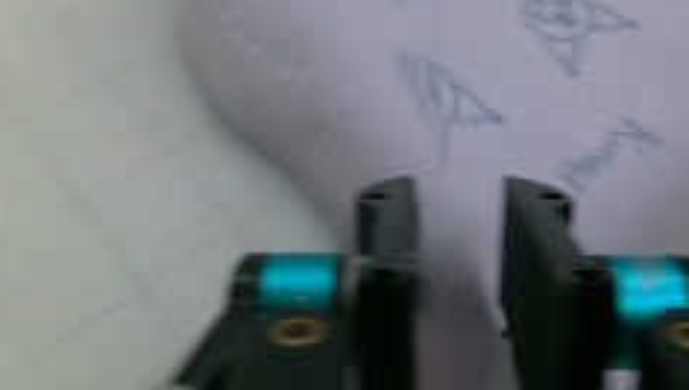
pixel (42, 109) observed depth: 0.140 m.
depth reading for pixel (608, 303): 0.071 m.
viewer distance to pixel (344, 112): 0.115 m.
